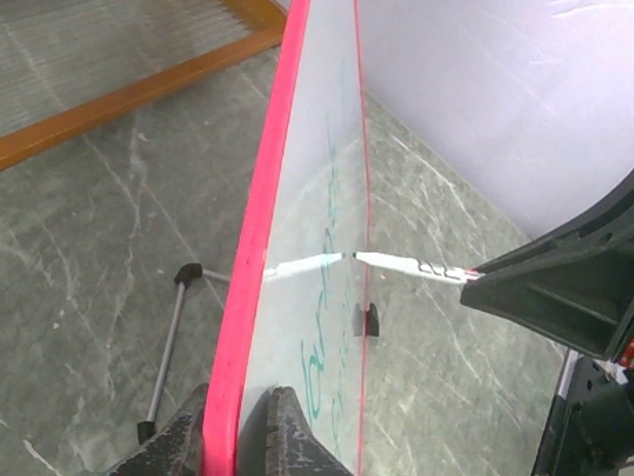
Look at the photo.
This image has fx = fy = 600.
Which is it for the board at (298,295) to reach the white marker at (436,272): farther from the camera, or closer to it?
Answer: farther
Which direction, right or left, would a robot push the board at (298,295) to get it to the white marker at (436,272)?
Answer: right
